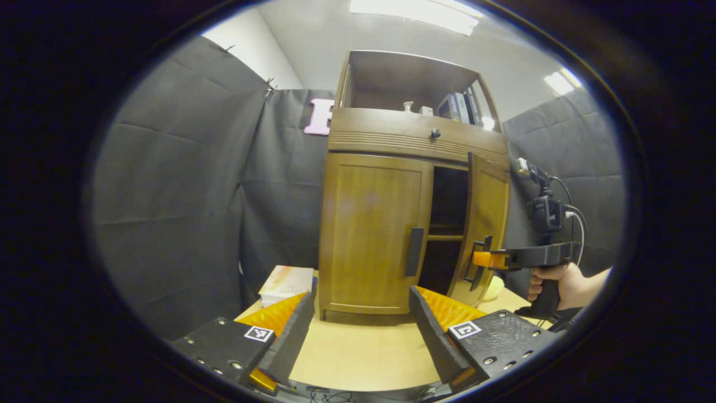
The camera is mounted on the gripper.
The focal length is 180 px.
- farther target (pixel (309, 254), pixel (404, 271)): pixel (309, 254)
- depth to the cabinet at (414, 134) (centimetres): 44.7
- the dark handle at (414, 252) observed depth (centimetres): 42.8
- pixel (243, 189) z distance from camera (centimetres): 91.2
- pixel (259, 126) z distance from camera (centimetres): 95.0
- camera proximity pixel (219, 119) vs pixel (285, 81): pixel (219, 119)
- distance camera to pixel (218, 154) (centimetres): 70.3
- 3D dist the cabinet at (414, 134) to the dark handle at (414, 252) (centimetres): 36.5
